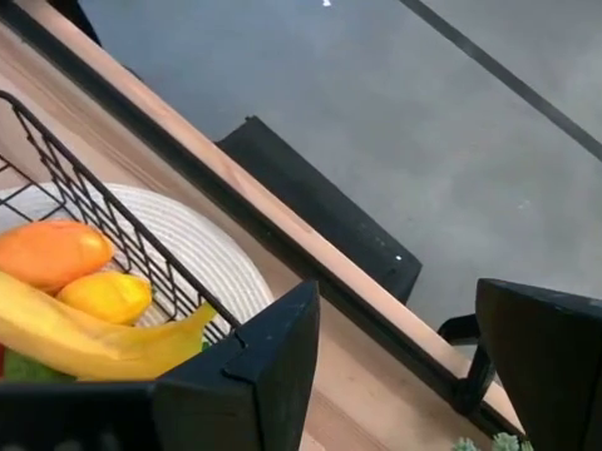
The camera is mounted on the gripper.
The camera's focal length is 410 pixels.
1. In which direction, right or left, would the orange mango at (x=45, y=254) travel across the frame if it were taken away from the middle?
Left
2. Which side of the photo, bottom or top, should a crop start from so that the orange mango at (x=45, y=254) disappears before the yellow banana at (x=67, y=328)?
Top
